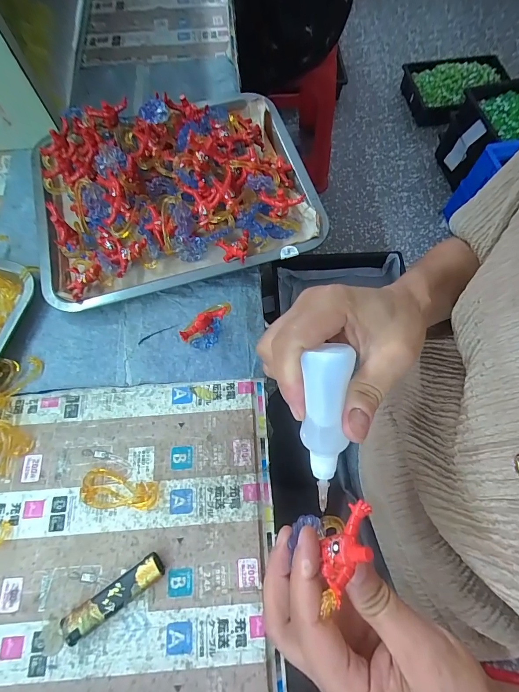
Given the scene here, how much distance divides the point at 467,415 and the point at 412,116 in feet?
5.43

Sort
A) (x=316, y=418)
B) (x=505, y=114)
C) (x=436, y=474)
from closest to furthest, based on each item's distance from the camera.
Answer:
(x=316, y=418) < (x=436, y=474) < (x=505, y=114)

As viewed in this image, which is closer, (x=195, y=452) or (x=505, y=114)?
(x=195, y=452)

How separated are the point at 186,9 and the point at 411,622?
82.7cm

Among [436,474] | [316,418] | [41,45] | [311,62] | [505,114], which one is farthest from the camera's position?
[505,114]

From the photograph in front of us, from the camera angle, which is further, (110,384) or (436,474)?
(110,384)

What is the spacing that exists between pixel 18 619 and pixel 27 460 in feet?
0.40

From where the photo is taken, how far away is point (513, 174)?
0.864 ft

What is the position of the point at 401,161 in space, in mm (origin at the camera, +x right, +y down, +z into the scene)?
(582, -754, 1368)

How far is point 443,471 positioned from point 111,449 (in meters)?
0.29

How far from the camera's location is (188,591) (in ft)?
0.88

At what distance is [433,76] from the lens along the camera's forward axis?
55.58 inches

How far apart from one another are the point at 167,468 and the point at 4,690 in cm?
18.6

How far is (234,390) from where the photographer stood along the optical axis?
0.33 m

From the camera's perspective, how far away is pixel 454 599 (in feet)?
0.93

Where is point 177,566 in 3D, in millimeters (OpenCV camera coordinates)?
(-67, 182, 276)

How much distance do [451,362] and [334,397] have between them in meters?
0.20

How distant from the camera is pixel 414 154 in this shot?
4.517 feet

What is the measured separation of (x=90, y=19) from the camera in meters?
0.55

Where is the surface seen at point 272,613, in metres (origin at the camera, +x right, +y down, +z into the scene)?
(0.007, 0.153, 0.191)

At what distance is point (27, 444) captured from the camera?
311 mm

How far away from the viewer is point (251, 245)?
1.197 ft

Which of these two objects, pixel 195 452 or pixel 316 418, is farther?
pixel 195 452
